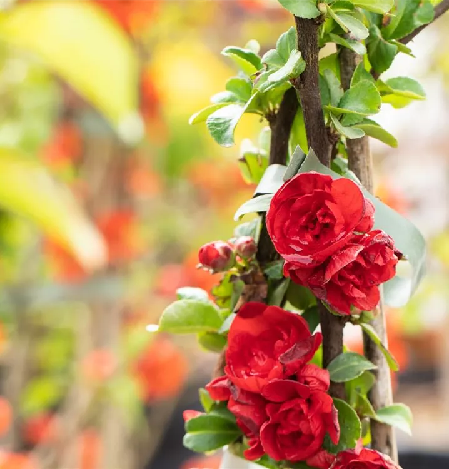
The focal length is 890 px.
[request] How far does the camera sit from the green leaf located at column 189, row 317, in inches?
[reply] around 15.9 inches
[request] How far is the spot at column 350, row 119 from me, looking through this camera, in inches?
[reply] around 14.1 inches
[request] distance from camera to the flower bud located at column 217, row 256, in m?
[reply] around 0.383 metres
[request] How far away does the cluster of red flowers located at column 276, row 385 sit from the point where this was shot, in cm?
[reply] around 35.5 centimetres
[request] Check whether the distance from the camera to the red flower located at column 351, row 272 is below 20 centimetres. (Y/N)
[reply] N
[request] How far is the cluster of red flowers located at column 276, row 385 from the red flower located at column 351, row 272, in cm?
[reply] around 5.7 centimetres
